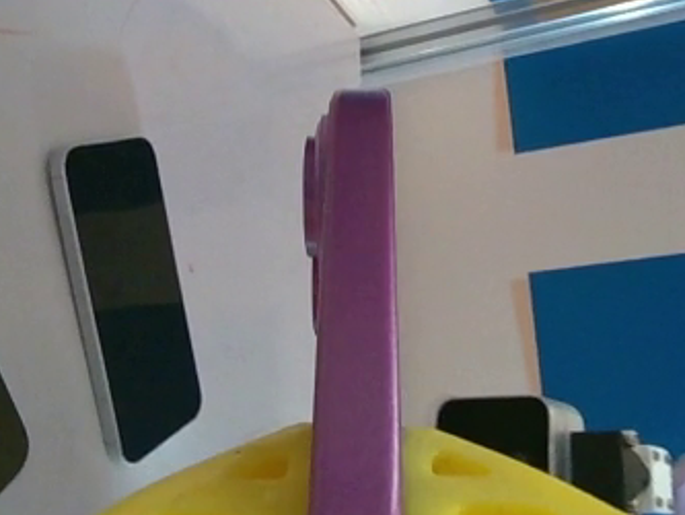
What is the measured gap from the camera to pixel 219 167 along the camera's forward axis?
491 millimetres

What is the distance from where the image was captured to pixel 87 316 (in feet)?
1.179

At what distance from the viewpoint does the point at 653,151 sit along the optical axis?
68.4 cm

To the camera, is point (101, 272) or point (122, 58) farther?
point (122, 58)

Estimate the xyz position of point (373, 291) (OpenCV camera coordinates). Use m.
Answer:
(0.003, 0.003, 0.078)

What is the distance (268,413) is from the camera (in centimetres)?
51.1

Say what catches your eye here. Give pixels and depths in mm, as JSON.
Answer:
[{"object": "phone", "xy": [354, 293], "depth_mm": 78}]

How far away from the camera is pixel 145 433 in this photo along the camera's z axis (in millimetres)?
385

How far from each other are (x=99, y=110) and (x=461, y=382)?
418mm

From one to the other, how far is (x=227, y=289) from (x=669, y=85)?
1.456 feet

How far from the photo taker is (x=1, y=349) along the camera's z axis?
31.9 centimetres

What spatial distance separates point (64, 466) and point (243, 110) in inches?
10.38

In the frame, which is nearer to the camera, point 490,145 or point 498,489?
point 498,489

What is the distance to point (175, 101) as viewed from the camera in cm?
45.5

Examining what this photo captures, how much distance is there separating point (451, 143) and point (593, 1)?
181mm

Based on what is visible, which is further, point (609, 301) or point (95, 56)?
point (609, 301)

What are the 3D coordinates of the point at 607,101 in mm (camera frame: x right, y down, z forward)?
(236, -139, 708)

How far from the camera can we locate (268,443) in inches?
3.44
